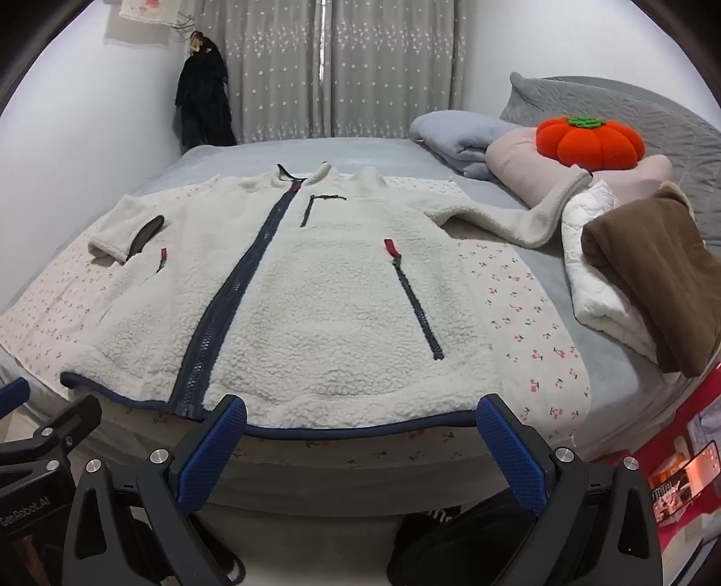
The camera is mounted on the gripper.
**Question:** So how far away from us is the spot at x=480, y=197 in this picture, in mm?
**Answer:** 651

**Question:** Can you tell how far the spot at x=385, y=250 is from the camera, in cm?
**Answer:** 36.8

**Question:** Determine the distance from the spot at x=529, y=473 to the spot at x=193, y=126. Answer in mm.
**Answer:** 2687

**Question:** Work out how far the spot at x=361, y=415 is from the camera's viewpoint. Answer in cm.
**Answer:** 19.4

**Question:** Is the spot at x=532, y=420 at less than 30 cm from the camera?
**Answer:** yes

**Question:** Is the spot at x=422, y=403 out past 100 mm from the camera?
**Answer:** yes

